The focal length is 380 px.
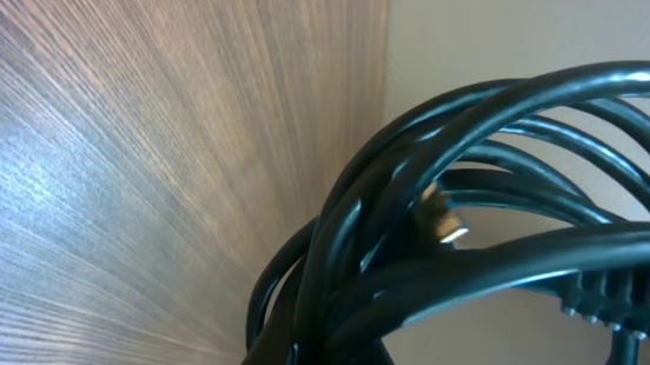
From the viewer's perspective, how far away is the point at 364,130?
688 mm

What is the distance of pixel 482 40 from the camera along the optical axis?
489 millimetres

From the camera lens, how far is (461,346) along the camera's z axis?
0.840 m

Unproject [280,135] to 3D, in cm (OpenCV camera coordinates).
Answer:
(-5.2, -5.5, 45.1)

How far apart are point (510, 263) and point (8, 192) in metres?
0.264

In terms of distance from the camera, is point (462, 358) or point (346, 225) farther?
point (462, 358)

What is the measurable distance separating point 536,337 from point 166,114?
88.4 cm

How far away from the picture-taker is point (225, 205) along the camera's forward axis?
1.375 ft

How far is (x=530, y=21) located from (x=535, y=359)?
707 mm

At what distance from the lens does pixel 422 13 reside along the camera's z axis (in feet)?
1.679

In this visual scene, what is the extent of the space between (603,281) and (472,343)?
2.885 ft

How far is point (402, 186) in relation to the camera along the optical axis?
0.277 feet

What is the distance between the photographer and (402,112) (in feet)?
2.295

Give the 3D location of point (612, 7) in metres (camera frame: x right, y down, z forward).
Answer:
(0.285, -0.173, 0.376)

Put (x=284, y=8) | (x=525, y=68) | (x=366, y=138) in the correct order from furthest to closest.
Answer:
(x=366, y=138) > (x=525, y=68) > (x=284, y=8)

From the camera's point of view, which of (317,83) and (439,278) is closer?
(439,278)

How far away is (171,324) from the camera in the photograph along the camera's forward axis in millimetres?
443

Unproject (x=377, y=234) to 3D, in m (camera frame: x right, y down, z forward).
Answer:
(0.012, 0.012, 0.085)

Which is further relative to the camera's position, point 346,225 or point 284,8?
point 284,8

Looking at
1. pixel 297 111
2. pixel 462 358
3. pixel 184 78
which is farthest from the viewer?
pixel 462 358

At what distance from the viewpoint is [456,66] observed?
54.6 centimetres

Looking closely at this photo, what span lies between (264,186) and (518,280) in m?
0.423
